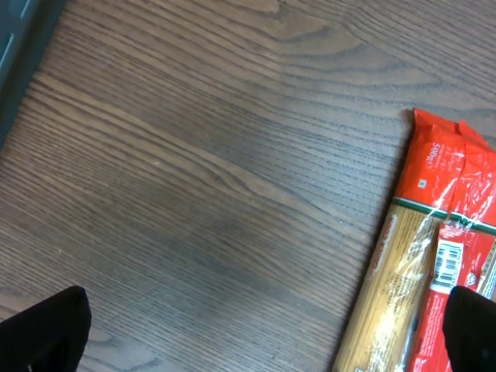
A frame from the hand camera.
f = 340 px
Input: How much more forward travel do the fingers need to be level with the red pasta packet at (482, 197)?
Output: 11.9 centimeters more.
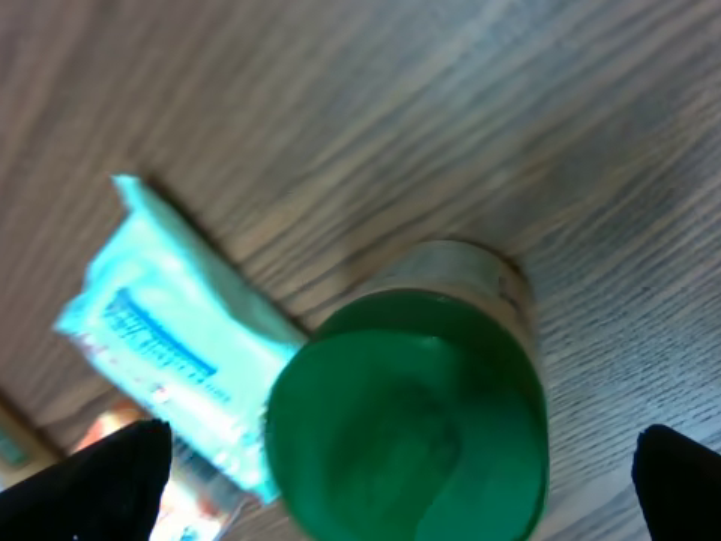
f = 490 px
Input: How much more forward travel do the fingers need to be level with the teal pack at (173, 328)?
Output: 8.7 centimeters more.
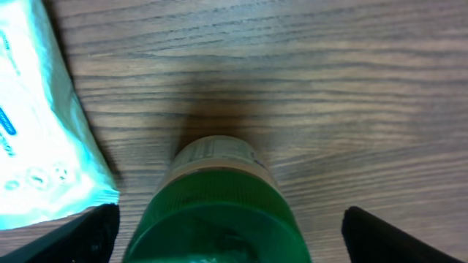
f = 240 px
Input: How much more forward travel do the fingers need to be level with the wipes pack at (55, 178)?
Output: 3.9 centimeters more.
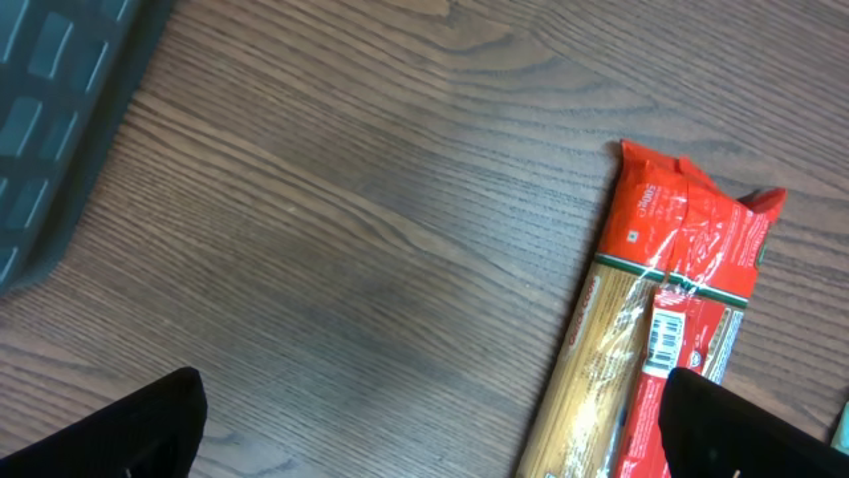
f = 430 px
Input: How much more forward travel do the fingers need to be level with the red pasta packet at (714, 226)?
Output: 12.5 centimeters more.
